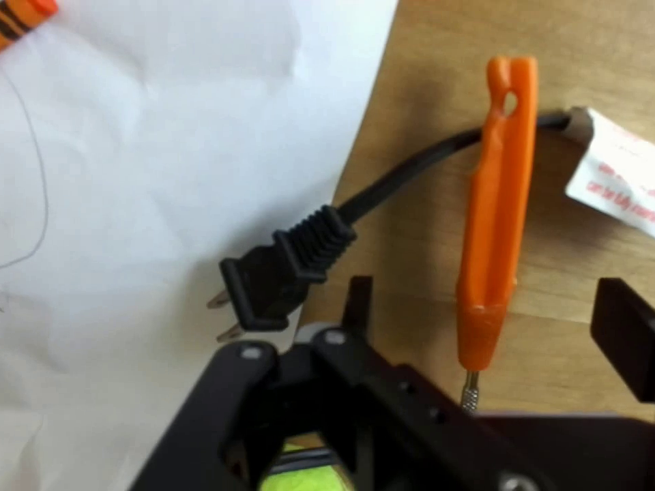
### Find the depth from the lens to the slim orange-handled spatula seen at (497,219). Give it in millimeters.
146

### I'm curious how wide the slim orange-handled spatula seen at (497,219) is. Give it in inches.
0.7

